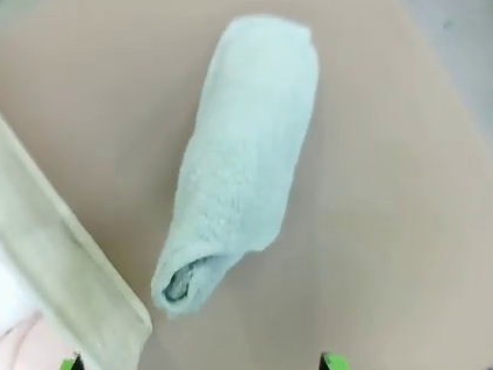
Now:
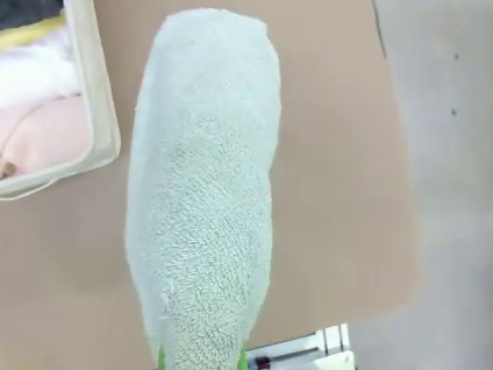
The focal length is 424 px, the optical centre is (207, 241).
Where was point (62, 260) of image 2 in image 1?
out of view
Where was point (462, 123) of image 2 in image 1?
[461, 30]
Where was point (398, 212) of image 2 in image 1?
out of view
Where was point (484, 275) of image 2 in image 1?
out of view
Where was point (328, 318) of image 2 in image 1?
out of view
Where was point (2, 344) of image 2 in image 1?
out of view
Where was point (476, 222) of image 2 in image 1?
out of view
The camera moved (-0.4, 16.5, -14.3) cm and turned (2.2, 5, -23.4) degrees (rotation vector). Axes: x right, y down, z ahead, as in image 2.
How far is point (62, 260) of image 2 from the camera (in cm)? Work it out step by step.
Same point in image 1: out of view, so can't triangulate
Depth ~ 53.1 cm
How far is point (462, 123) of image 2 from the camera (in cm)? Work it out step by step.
Same point in image 1: (461, 30)
Lens distortion: too large to triangulate
Depth ~ 143.3 cm
